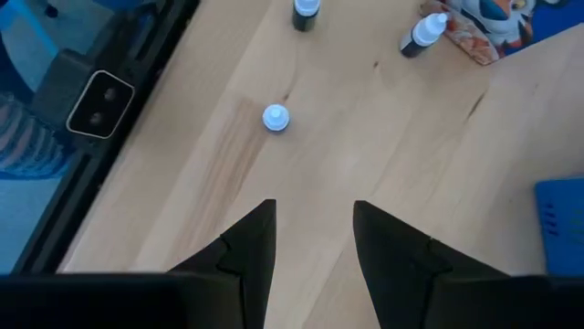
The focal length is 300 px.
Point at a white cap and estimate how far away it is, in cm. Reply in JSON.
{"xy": [276, 116], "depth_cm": 19.3}
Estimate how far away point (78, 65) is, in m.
0.174
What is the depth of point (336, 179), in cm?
23.5
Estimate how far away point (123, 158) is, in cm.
23.1
